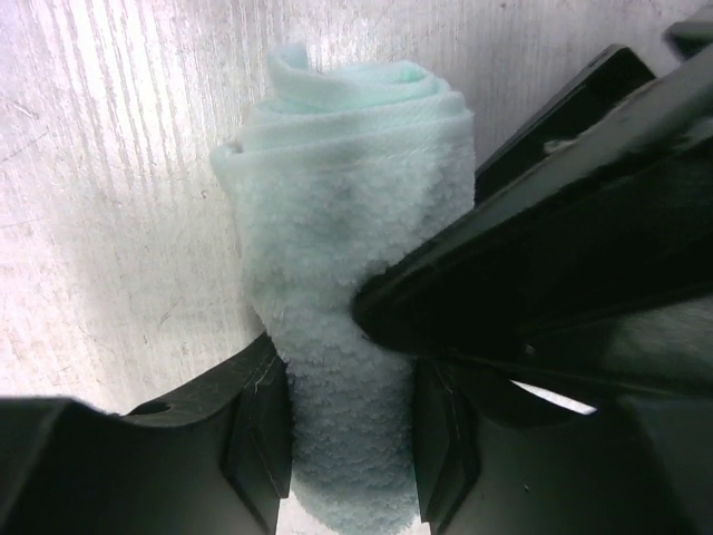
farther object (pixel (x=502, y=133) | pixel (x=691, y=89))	Pixel (x=502, y=133)
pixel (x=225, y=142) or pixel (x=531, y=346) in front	Pixel (x=531, y=346)
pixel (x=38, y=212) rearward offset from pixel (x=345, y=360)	2 centimeters
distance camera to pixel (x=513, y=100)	14 centimeters
